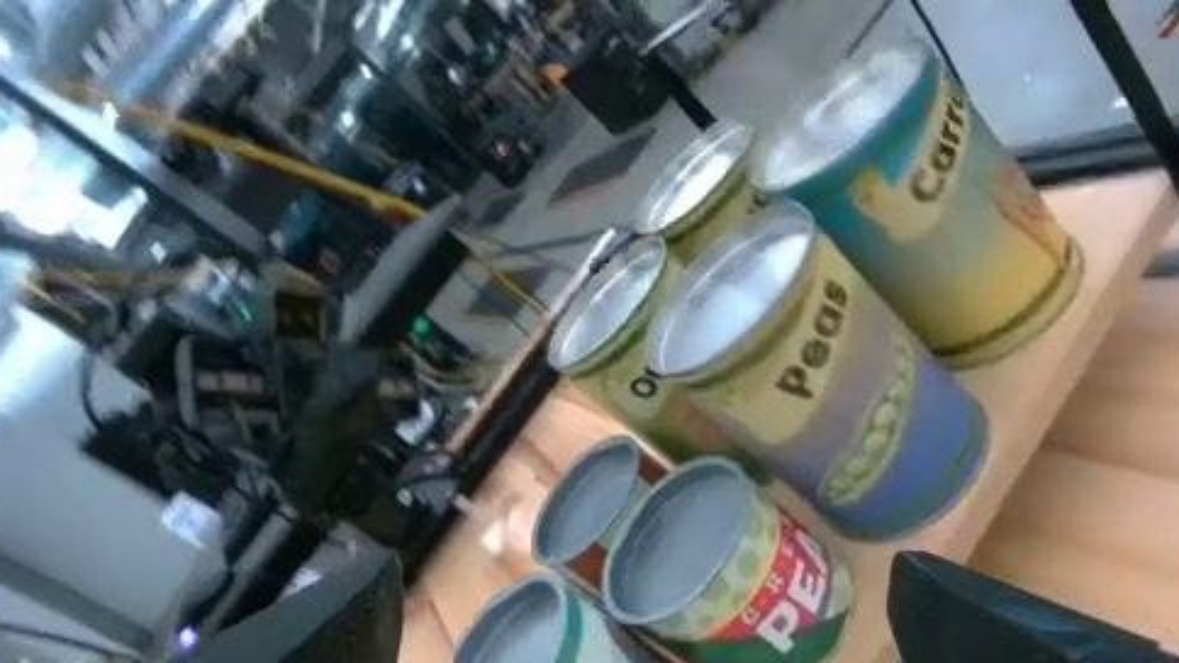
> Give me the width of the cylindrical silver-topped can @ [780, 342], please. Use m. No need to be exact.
0.06 meters
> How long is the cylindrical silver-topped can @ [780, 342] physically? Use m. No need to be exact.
0.12 meters
